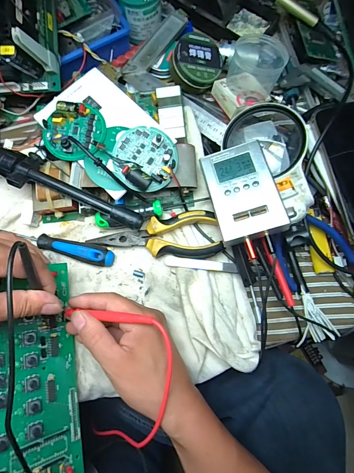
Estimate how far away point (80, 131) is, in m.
0.315
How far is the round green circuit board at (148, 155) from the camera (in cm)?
32.4
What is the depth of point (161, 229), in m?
0.323
